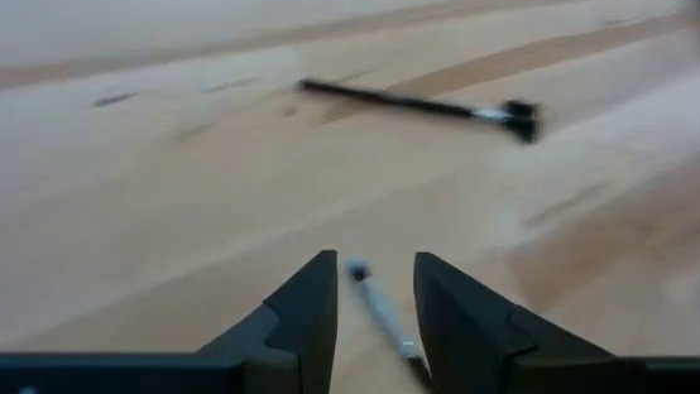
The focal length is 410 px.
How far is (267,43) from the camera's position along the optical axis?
0.610 feet

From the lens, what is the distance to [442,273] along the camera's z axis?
0.091 metres

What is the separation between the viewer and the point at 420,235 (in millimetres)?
195

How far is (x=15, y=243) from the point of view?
0.434 feet

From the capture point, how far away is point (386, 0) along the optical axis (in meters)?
0.220

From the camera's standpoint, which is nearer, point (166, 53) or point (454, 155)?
point (166, 53)

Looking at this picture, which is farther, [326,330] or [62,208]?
[62,208]

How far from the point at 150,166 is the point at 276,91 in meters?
0.062

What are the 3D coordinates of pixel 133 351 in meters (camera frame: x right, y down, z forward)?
(-0.075, 0.053, 0.139)

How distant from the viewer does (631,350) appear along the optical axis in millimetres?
233

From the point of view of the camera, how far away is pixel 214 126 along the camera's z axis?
168mm

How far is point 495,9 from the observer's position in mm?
254

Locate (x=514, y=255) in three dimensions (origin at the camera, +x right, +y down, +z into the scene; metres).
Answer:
(0.087, 0.031, 0.215)

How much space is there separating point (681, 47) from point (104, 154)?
419 mm

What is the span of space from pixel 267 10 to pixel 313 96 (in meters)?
0.046

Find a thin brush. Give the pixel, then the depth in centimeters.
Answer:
(373, 302), 17.7 centimeters

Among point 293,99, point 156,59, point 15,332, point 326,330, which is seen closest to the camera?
point 326,330

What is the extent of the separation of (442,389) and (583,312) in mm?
180
